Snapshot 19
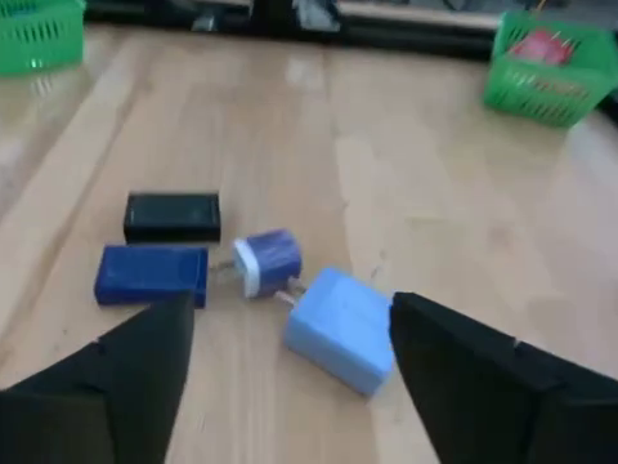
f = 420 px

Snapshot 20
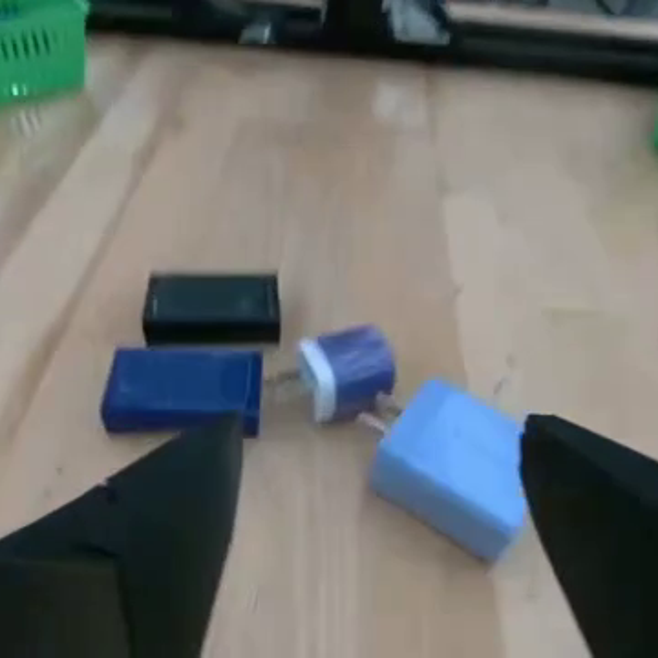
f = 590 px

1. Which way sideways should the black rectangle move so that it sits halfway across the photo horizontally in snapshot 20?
Right.
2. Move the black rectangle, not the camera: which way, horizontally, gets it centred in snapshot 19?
Right.
